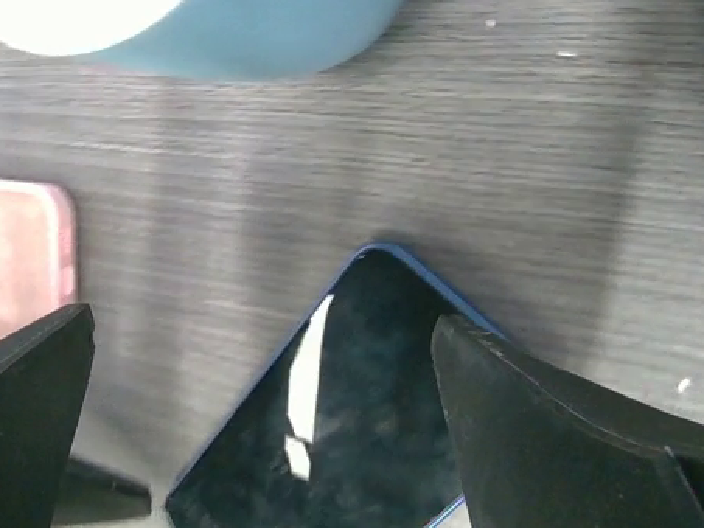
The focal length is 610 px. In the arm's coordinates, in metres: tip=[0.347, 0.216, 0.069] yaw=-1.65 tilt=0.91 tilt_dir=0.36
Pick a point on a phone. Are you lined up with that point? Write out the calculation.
Phone: at (325, 475)
Where the gripper would land if lowered straight down: (333, 304)
Gap right in the image ≈ -0.003 m
Gap up in the image ≈ -0.057 m
Image right, in the arm's axes = (cos(yaw), sin(yaw)) = (cos(-1.65), sin(-1.65)) = (-0.079, -0.997)
Image up, in the arm's axes = (-sin(yaw), cos(yaw)) = (0.997, -0.079)
Move = gap right · image right + gap up · image up = -0.003 · (-0.079, -0.997) + (-0.057) · (0.997, -0.079) = (-0.057, 0.007) m
Target = tip + move = (0.347, 0.216) + (-0.057, 0.007) = (0.290, 0.223) m
Distance to move = √((-0.057)² + 0.007²) = 0.057 m
Lined up (within 0.02 m)? 0.057 ≥ 0.02, so no
